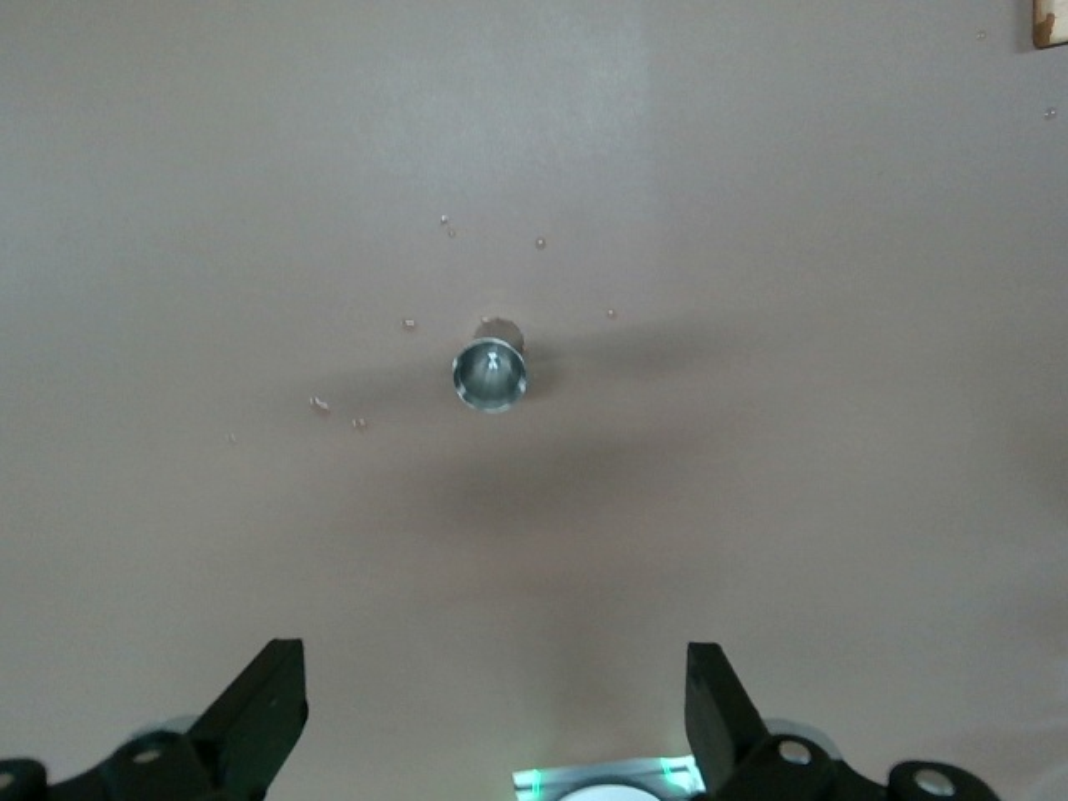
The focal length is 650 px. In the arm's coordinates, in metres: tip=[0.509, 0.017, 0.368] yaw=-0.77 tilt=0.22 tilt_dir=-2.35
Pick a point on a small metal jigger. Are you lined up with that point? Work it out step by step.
Small metal jigger: at (491, 372)
Spot straight below the gripper: (524, 375)
Gap right in the image: about -0.023 m
Gap up in the image: about -0.002 m
Image right, in the arm's axes = (cos(yaw), sin(yaw)) = (cos(-0.77), sin(-0.77)) = (0.718, -0.696)
Image up, in the arm's axes = (-sin(yaw), cos(yaw)) = (0.696, 0.718)
Move = gap right * image right + gap up * image up = -0.023 * (0.718, -0.696) + (-0.002) * (0.696, 0.718) = (-0.018, 0.015) m
New position = tip + move = (0.509, 0.017) + (-0.018, 0.015) = (0.491, 0.032) m
Length of the move = sqrt((-0.018)^2 + 0.015^2) = 0.023 m
Lined up (within 0.02 m)? 0.023 >= 0.02, so no
